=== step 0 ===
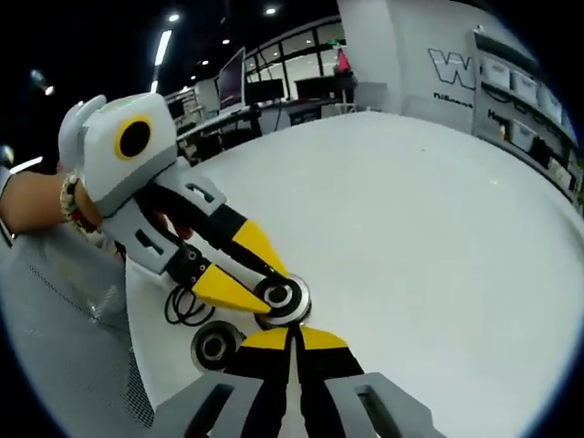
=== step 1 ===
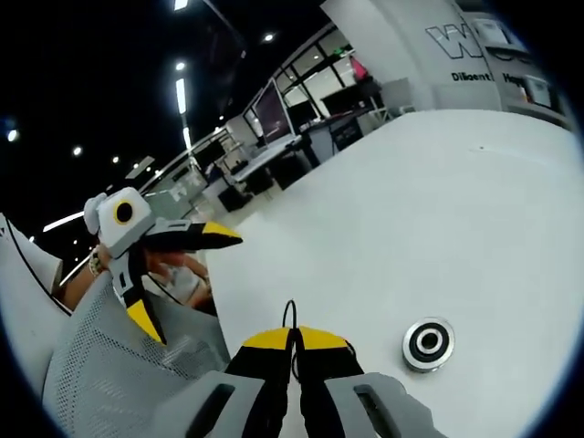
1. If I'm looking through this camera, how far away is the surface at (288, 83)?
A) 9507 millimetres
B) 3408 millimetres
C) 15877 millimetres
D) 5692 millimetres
B) 3408 millimetres
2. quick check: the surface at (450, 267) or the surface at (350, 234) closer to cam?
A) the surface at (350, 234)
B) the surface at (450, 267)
B) the surface at (450, 267)
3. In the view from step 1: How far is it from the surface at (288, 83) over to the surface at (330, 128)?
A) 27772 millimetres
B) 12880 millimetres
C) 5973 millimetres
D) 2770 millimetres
D) 2770 millimetres
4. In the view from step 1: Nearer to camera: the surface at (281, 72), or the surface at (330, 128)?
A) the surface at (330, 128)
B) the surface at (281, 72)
A) the surface at (330, 128)
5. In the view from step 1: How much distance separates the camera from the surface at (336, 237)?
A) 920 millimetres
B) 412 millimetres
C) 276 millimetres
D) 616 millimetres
C) 276 millimetres
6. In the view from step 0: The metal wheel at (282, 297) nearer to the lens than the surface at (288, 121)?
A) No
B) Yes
B) Yes
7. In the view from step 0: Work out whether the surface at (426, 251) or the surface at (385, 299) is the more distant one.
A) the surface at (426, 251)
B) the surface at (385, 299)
A) the surface at (426, 251)
